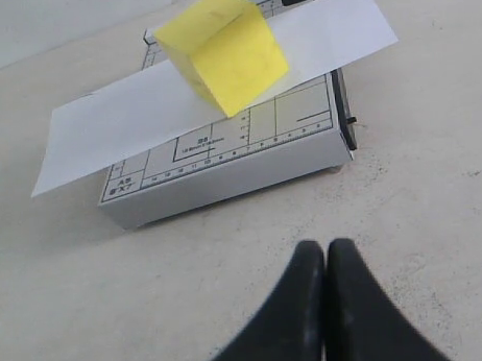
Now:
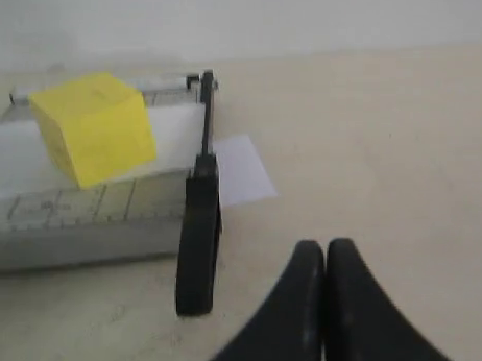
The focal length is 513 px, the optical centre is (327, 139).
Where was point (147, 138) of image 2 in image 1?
[276, 51]
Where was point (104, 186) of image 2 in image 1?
[249, 110]
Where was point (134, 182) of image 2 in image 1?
[275, 100]
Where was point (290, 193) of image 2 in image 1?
[441, 75]
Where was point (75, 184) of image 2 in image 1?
[223, 114]
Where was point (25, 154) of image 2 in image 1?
[171, 94]
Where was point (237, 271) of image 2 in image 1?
[402, 173]
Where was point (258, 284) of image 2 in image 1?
[428, 184]
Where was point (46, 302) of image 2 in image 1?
[227, 231]
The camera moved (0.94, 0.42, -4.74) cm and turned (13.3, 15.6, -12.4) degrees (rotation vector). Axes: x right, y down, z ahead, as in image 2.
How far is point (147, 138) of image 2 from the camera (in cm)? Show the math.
Match in image 1: (276, 51)
Lens distortion: small
Without the rotation = (276, 51) rotated by (-13.3, -15.6, 12.4) degrees = (138, 144)
Parallax in x = 138 - 147 = -9 px, too small to triangulate
Estimated depth ≈ 40.4 cm
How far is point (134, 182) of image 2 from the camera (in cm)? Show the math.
Match in image 1: (275, 100)
Lens distortion: small
Without the rotation = (275, 100) rotated by (-13.3, -15.6, 12.4) degrees = (123, 194)
Parallax in y = 194 - 182 = 12 px
Pixels from centre = 194 - 139 = 55 px
Depth = (focal length × move down - pixels from centre × move ahead) / parallax = (513 × 0.42 - 55 × (-4.74)) / 12 = (215.46 - (-260.7)) / 12 = 476.16 / 12 = 39.7 cm
